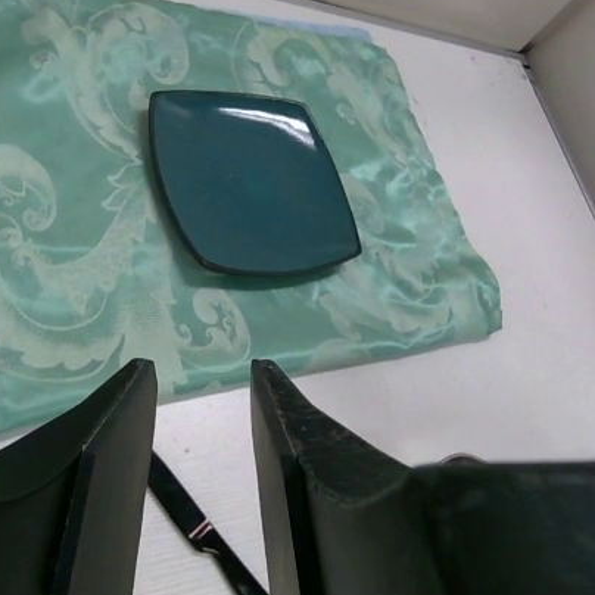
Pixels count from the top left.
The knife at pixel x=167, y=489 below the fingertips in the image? Yes.
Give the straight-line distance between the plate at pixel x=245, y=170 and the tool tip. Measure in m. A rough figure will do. It's 0.38 metres.
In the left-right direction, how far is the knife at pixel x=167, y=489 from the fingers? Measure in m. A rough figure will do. My estimate is 0.03 metres to the left.
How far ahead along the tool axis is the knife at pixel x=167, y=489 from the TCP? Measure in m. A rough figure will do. Looks like 0.07 metres.
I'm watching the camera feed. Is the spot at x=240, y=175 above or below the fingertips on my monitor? The spot at x=240, y=175 appears above the fingertips in the photo.
